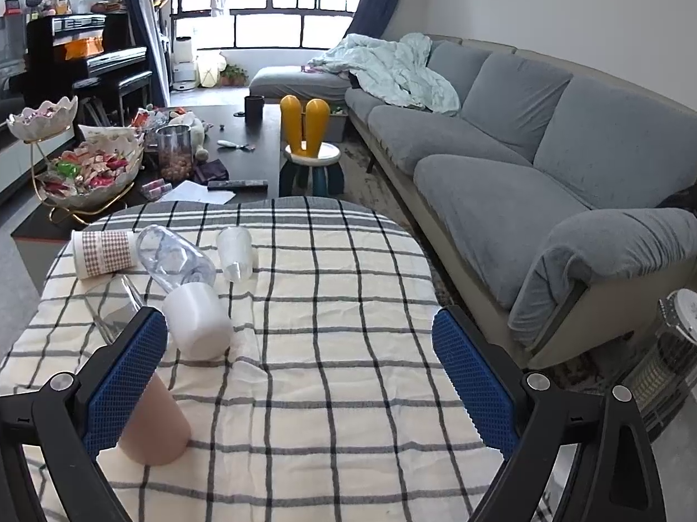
How long do you think the frosted cup at x=234, y=242 is?
(a) 3.1 in (b) 4.9 in

a

To grasp the frosted cup at x=234, y=242, what opening width is needed?
(a) 4.1 in (b) 2.7 in (c) 1.8 in (d) 1.2 in

c

distance camera the frosted cup at x=234, y=242
(a) 11.6 in (b) 18.4 in (c) 7.3 in

b

Range to the white cup at x=200, y=327?
(a) 12.8 in (b) 7.1 in

a

